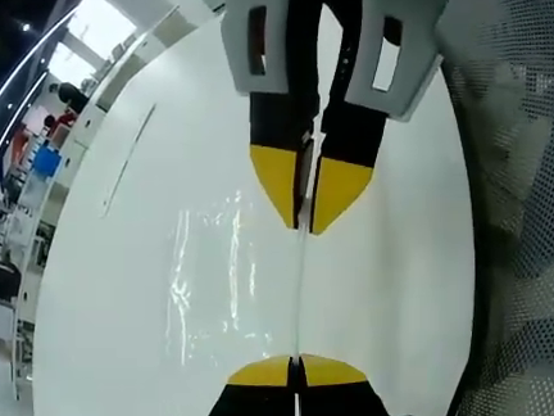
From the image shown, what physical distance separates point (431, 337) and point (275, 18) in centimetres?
18.9

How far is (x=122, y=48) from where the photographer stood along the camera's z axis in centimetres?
328.7

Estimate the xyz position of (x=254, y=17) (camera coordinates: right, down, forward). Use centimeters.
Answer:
(-1.0, -7.5, 8.8)

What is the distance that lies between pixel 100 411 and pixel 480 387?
492 mm

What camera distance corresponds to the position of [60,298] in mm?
509

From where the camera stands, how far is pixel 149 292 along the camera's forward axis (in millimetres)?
300

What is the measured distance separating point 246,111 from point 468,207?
290 mm

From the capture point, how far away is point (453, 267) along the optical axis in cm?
14.9

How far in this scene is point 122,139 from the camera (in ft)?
2.106

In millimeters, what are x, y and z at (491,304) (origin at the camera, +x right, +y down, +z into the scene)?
(135, 58, 123)

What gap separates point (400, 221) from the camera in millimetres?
183

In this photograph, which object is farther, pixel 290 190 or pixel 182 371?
pixel 182 371

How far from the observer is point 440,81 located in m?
0.213

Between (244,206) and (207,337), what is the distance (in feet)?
0.436

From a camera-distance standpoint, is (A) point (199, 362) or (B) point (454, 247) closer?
(B) point (454, 247)

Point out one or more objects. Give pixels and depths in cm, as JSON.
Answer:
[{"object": "white table", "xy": [117, 344], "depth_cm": 29.9}]

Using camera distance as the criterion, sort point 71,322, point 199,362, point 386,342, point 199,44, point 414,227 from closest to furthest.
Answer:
1. point 386,342
2. point 414,227
3. point 199,362
4. point 71,322
5. point 199,44

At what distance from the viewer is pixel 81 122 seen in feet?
5.753
